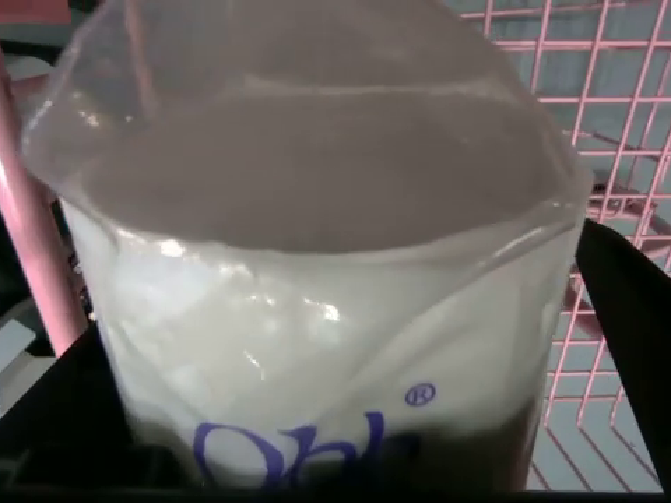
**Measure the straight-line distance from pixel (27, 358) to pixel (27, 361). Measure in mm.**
5

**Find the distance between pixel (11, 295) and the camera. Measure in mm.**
700

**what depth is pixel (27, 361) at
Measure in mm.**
789

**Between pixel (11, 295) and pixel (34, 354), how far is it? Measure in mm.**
143

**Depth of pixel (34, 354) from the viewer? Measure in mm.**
791

